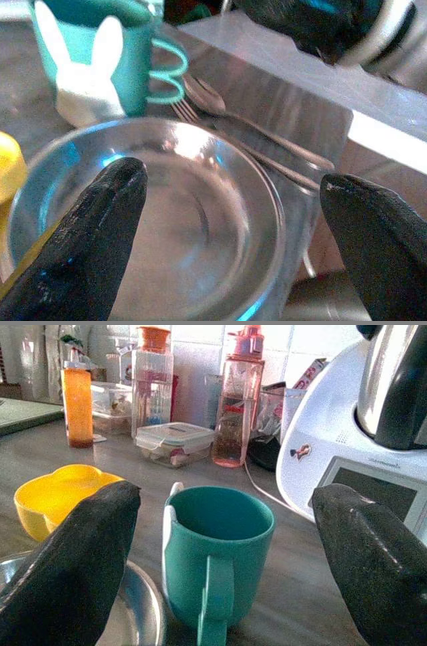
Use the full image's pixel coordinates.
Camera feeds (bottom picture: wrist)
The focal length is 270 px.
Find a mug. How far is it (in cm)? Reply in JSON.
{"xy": [217, 549], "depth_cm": 16.2}
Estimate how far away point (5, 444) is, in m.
0.536
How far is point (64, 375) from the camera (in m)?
0.509
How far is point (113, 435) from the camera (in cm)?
68.0
